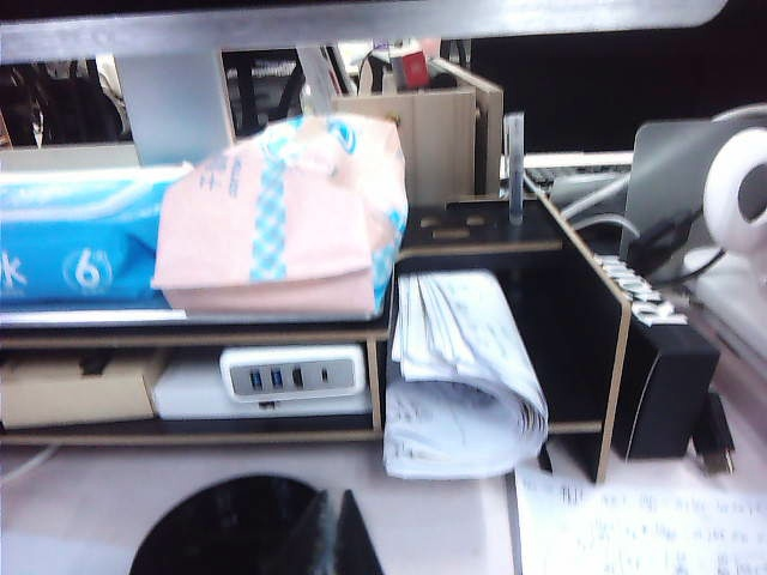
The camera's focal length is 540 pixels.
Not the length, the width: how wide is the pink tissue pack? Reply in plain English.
Around 13.6 cm across.

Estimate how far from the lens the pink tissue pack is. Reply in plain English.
26.8 cm.

